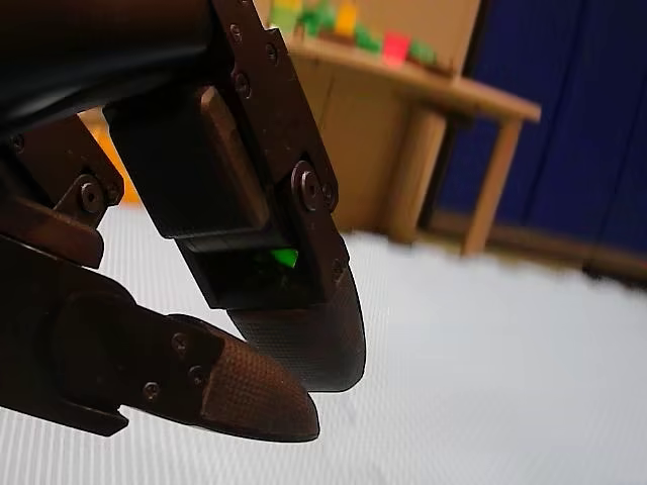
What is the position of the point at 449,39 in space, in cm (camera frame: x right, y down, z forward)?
(66.4, -93.8, 255.9)

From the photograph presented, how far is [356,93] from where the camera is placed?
2559 millimetres

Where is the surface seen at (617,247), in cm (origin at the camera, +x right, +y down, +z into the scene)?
(175.5, -13.6, 322.2)

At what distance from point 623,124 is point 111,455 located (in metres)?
3.31

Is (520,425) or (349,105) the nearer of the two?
(520,425)

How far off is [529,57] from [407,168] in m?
0.78

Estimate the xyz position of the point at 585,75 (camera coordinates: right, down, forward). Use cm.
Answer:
(140.7, -92.2, 277.8)

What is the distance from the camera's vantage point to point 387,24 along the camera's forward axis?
247.3 centimetres

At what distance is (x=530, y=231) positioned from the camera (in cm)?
309.0

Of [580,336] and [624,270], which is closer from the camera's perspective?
[580,336]

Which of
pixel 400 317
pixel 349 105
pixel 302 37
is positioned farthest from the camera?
pixel 349 105

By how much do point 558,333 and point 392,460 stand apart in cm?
23.6

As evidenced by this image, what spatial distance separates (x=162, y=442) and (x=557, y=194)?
10.219 ft

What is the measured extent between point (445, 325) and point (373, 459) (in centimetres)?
16.8

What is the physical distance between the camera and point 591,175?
3022 millimetres

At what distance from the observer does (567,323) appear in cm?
48.2

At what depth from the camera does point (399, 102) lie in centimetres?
260.9

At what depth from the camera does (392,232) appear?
283.0 centimetres

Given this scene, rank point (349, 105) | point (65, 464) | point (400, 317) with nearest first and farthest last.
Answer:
1. point (65, 464)
2. point (400, 317)
3. point (349, 105)

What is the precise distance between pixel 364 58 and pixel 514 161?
147.0cm

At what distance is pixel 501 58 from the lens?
2670 millimetres

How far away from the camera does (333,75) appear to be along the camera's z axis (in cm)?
250.5

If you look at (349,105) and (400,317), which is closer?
(400,317)
